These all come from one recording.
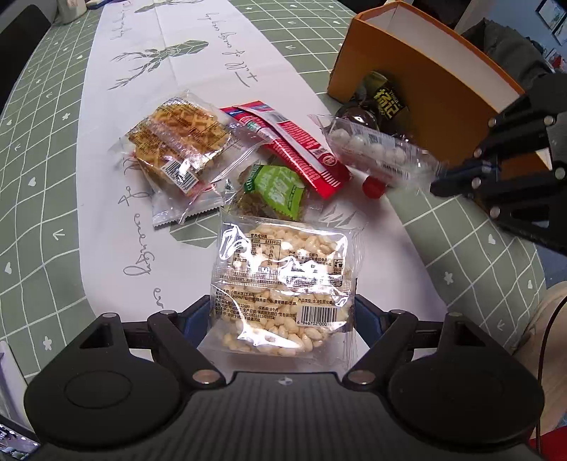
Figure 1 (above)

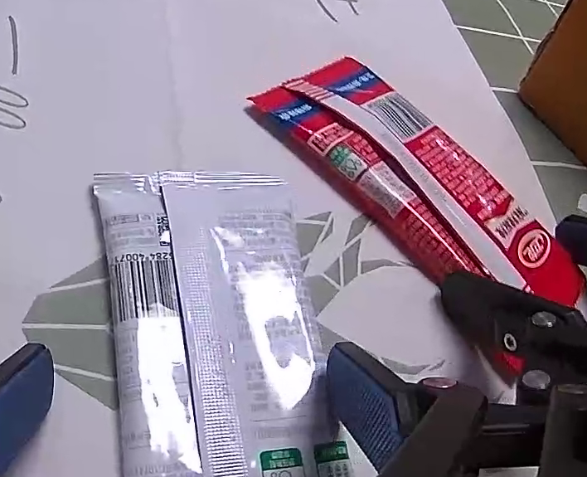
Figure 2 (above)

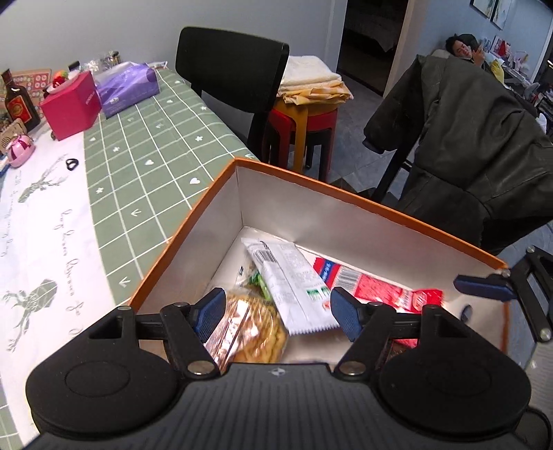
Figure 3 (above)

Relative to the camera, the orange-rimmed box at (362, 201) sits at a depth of 209mm.
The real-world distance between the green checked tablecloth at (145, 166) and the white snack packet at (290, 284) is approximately 320mm.
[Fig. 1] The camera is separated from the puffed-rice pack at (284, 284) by 135mm.
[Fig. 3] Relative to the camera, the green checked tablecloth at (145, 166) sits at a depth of 383mm.
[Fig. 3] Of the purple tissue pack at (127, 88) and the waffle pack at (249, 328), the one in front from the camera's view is the waffle pack.
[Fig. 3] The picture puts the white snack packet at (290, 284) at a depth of 225mm.
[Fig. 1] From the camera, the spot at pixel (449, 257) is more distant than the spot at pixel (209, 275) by 38mm.
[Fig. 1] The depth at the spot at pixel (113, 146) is 230mm.
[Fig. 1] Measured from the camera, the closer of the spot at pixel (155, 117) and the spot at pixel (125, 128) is the spot at pixel (155, 117).
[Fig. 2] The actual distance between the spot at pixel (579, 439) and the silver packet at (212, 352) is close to 105mm.
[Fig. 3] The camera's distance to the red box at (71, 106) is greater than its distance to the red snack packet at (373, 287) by 164mm.
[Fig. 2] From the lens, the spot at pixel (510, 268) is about 210mm away.
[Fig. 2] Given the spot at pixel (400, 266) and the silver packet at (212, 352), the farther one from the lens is the spot at pixel (400, 266).
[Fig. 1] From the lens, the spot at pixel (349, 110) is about 226mm away.
